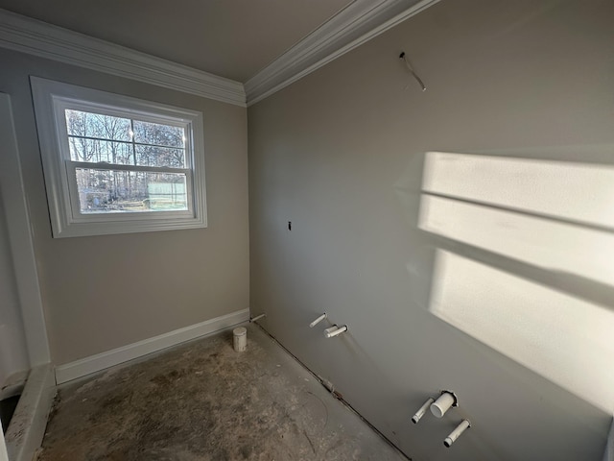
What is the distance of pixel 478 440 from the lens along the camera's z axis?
109 cm

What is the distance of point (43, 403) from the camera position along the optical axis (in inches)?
60.8

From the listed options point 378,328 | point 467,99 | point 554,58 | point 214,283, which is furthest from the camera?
point 214,283

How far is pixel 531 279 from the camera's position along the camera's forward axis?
3.00 ft

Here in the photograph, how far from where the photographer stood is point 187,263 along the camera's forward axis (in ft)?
7.60

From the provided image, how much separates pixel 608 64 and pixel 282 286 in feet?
7.12

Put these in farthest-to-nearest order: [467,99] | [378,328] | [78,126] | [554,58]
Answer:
[78,126] > [378,328] > [467,99] > [554,58]

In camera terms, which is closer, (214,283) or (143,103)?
(143,103)

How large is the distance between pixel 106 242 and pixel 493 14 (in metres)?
2.68

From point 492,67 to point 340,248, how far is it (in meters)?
1.16

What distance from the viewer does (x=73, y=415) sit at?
5.18 ft

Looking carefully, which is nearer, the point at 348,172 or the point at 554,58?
the point at 554,58

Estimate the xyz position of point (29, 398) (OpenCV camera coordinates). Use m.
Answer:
(-1.72, 1.04, 1.48)

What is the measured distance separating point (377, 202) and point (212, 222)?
1.69 meters

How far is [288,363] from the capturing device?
2.12 m

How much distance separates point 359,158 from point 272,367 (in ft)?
6.01

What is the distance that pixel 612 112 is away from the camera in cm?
74

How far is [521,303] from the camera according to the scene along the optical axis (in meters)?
0.94

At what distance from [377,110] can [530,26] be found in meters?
0.64

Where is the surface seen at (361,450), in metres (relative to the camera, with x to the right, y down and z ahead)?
(0.32, 1.30, 1.41)

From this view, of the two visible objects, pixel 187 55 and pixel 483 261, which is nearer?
pixel 483 261

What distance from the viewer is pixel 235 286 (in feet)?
8.73

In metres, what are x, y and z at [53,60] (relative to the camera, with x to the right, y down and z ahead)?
(-1.70, -1.14, 1.60)
